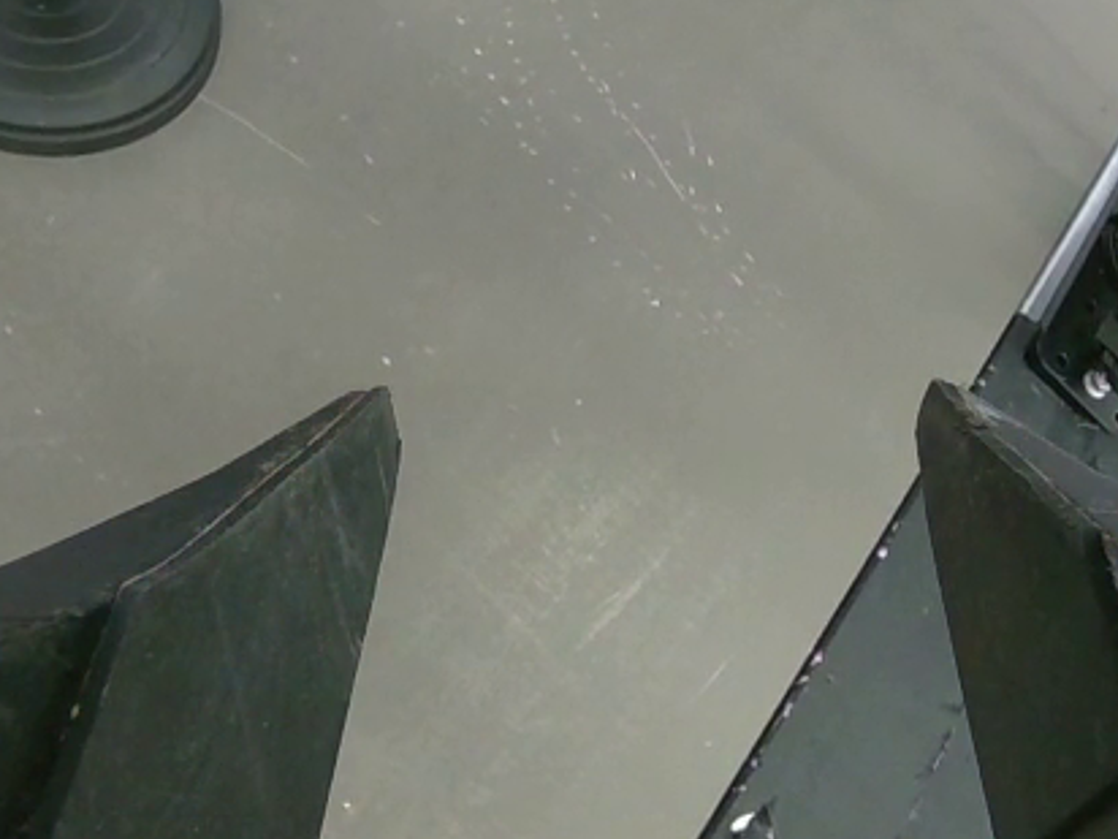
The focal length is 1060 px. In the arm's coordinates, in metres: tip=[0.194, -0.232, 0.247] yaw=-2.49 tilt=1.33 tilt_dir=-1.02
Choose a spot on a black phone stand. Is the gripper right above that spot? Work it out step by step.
Black phone stand: pixel (31, 33)
Where the gripper would land: (373, 617)
Gap right in the image ≈ -0.137 m
Gap up in the image ≈ 0.172 m
Image right, in the arm's axes = (cos(yaw), sin(yaw)) = (cos(-2.49), sin(-2.49)) = (-0.795, -0.606)
Image up, in the arm's axes = (-sin(yaw), cos(yaw)) = (0.606, -0.795)
Move = gap right * image right + gap up * image up = -0.137 * (-0.795, -0.606) + 0.172 * (0.606, -0.795) = (0.213, -0.054) m
Goal = tip + move = (0.194, -0.232) + (0.213, -0.054) = (0.407, -0.286) m
Distance to move = sqrt(0.213^2 + (-0.054)^2) = 0.220 m
Lined up (within 0.02 m)? 0.220 >= 0.02, so no
